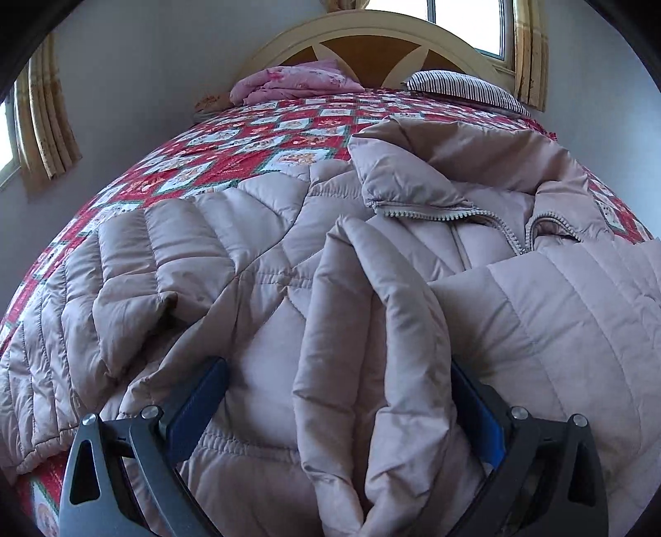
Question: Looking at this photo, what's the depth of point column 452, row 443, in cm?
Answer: Roughly 6.9 cm.

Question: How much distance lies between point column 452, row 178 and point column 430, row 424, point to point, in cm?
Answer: I get 22.4 cm.

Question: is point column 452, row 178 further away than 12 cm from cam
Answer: Yes

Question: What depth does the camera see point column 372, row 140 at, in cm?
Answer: It's roughly 17.3 cm from the lens.

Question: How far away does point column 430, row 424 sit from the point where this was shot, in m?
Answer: It's 0.064 m away.

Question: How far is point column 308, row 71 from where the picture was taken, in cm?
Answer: Somewhere near 80.1 cm.

